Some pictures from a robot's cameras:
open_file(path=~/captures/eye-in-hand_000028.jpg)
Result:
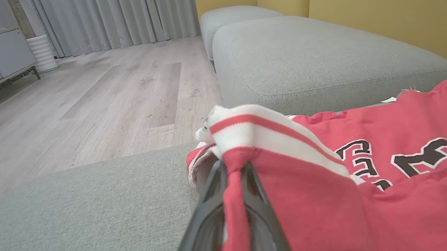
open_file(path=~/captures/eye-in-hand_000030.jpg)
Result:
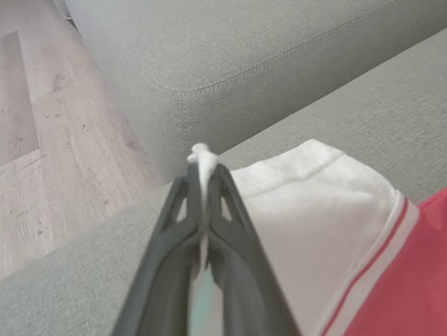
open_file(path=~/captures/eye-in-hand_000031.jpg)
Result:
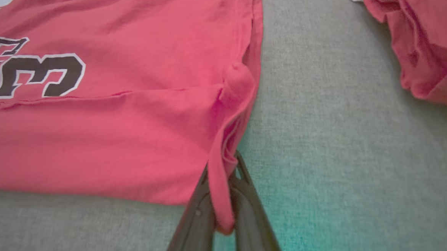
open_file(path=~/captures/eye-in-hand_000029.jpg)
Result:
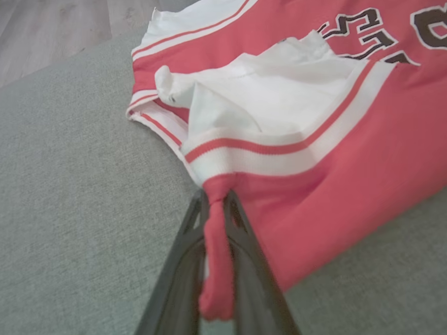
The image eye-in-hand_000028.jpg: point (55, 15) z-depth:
308 cm
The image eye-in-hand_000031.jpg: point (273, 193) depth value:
11 cm
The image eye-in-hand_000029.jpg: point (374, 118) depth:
14 cm
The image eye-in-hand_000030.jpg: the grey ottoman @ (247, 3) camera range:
57 cm
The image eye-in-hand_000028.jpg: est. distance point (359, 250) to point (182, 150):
24 cm
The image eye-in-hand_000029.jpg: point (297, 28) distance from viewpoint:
21 cm
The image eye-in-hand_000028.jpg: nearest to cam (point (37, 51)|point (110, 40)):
Point (37, 51)
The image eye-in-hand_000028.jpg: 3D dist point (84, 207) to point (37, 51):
307 cm
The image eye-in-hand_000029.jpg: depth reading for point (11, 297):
13 cm
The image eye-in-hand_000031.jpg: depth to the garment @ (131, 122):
12 cm
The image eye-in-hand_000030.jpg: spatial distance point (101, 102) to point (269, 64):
81 cm
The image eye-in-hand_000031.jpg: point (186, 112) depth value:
11 cm
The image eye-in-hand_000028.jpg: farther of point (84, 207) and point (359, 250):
Point (84, 207)
